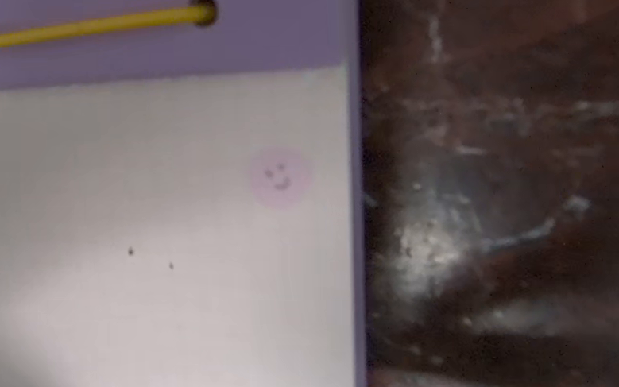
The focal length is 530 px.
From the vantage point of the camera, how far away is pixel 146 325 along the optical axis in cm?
9.7

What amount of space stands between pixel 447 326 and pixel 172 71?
0.226 feet

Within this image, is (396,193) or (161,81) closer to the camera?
(161,81)

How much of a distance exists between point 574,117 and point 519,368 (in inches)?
1.73

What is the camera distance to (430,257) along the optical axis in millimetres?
107

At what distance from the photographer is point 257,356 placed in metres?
0.094

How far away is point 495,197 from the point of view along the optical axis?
99 millimetres

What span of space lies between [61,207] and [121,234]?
1.3 centimetres

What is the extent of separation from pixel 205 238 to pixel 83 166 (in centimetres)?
2.4

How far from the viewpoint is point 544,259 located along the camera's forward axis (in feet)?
0.334

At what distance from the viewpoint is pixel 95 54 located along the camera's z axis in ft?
0.252

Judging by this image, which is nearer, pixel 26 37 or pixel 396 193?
pixel 26 37

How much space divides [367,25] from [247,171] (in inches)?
1.18

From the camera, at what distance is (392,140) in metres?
0.099

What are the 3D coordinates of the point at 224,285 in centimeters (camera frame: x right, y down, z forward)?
(-1.5, 1.4, 9.0)

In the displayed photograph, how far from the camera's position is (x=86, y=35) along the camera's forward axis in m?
0.075

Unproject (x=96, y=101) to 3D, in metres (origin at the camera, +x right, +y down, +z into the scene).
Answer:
(-0.034, -0.014, 0.080)

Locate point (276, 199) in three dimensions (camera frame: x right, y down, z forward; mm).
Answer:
(-6, 1, 83)

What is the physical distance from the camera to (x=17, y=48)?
0.257 feet

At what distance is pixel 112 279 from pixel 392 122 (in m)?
0.055
